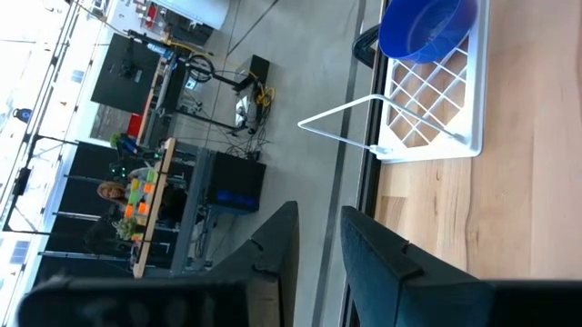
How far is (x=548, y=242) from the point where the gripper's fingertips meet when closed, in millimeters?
247

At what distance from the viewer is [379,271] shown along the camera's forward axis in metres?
0.07

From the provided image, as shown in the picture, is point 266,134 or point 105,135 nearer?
point 266,134

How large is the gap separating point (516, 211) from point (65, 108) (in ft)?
14.38

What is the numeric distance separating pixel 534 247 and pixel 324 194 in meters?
1.68

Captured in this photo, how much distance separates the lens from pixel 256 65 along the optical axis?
10.444ft

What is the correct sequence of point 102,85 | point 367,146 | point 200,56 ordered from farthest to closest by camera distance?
point 200,56 > point 102,85 > point 367,146

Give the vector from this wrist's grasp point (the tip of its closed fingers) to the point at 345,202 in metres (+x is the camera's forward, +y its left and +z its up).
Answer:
(1.627, -0.293, -0.191)

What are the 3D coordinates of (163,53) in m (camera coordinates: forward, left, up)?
(2.706, 1.206, 1.048)

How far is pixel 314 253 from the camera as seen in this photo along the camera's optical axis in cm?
187.0

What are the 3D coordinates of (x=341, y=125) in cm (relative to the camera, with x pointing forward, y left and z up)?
(193.2, -31.3, 26.6)

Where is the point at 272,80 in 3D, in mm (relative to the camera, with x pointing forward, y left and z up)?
(3109, 224, 908)

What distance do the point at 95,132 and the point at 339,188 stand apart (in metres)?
3.28

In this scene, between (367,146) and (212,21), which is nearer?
(367,146)

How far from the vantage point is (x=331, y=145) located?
6.497 ft

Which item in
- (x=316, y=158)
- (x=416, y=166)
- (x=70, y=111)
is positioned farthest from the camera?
(x=70, y=111)

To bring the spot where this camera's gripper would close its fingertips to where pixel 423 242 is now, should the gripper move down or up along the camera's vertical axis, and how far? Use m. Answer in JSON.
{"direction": "down", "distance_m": 0.069}

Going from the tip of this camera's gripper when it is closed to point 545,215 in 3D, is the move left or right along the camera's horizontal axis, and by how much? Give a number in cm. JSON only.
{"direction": "right", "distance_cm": 20.6}

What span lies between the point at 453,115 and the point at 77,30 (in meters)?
4.63

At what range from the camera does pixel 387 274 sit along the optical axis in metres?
0.07

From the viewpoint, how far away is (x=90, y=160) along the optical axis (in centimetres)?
350.3

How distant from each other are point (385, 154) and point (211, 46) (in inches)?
218.66

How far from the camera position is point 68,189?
339.3 cm

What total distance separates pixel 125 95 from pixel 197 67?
2.340 ft

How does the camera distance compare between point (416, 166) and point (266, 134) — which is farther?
point (266, 134)

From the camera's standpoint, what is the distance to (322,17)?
2508 millimetres

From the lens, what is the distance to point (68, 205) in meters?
3.39
